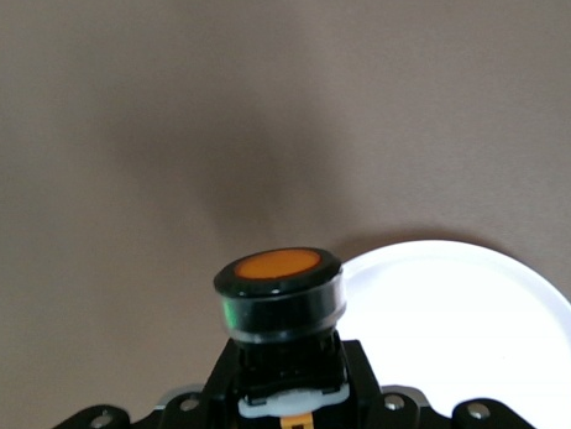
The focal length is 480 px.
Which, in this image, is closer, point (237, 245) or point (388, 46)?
point (388, 46)

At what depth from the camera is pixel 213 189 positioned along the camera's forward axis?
11.00 inches

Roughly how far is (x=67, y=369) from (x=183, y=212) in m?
0.12

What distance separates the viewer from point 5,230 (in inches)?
11.86

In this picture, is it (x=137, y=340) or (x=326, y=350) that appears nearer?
(x=326, y=350)

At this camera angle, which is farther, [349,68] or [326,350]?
[349,68]

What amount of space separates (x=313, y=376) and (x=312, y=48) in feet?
0.64

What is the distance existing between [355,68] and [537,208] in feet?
0.42

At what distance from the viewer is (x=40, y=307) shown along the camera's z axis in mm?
304

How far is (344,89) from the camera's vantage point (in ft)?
0.86

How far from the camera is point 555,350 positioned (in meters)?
0.26

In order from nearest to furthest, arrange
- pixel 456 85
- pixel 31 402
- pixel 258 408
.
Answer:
pixel 258 408, pixel 456 85, pixel 31 402

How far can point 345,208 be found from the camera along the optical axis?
0.884 ft

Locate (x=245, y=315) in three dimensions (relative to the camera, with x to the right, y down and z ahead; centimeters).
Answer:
(-0.9, 2.5, 12.0)

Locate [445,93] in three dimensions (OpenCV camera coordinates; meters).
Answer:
(0.088, -0.067, 0.254)

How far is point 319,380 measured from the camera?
11.8cm

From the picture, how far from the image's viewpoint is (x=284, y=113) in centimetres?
26.8

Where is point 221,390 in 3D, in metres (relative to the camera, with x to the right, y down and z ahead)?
(-0.016, 0.046, 0.130)

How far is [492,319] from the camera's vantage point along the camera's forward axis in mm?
260

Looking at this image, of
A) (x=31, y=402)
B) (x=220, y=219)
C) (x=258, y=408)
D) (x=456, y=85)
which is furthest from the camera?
(x=31, y=402)

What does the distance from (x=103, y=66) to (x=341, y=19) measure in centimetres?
14.0

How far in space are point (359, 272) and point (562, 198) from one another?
12.0 cm

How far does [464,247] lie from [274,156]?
0.12m
